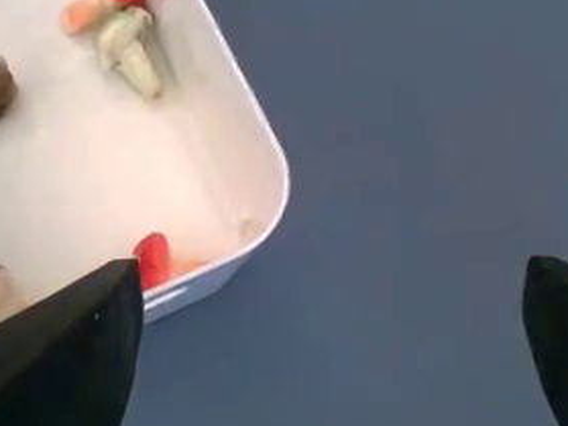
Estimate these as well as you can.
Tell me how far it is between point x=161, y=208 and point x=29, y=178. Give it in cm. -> Somewhere around 5.5 centimetres.
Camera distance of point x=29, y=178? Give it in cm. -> Around 26.3 centimetres.
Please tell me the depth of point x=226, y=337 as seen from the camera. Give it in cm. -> Looks like 25.7 centimetres.
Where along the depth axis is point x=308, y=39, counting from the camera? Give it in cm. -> Around 30.0 centimetres.
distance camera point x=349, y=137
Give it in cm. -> It's roughly 28.7 centimetres from the lens.
